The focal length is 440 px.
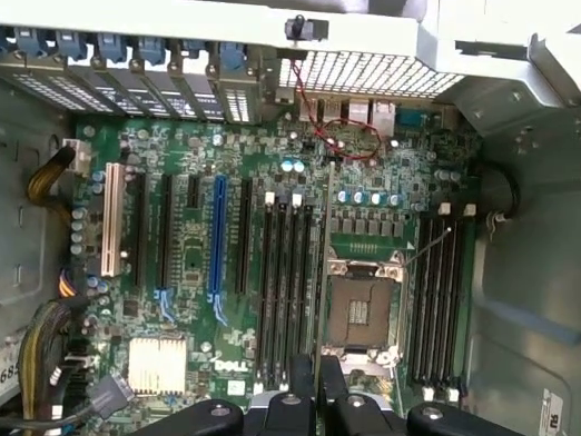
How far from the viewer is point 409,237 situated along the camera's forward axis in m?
0.359

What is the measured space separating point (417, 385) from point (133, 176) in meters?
0.286

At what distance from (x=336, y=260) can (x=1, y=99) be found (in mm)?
254

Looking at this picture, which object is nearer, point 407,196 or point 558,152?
point 558,152

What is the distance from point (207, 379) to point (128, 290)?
0.096 metres

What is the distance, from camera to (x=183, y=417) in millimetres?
95

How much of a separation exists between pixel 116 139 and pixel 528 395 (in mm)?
348

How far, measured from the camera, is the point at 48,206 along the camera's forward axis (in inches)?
12.06

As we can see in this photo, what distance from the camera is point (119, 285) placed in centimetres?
34.4

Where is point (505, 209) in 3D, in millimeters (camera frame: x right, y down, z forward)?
(159, -6, 327)

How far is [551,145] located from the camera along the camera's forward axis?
27.7 cm

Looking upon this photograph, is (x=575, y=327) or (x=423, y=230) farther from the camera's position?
(x=423, y=230)

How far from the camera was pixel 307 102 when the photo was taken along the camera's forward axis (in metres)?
0.335

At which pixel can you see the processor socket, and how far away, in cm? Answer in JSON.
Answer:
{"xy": [361, 308], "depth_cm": 35.6}

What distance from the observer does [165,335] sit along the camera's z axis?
1.130 ft

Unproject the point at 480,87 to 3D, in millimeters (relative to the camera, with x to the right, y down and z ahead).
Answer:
(108, -74, 256)

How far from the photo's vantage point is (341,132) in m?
0.349

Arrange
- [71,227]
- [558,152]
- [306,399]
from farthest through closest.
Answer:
1. [71,227]
2. [558,152]
3. [306,399]
